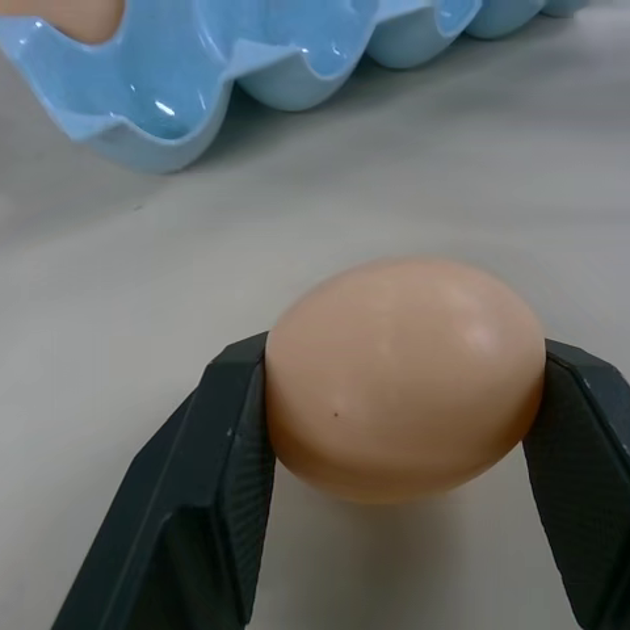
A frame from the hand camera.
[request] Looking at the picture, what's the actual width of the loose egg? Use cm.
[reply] My estimate is 4.3 centimetres.
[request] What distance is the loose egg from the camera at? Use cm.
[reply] 7.4 centimetres from the camera.
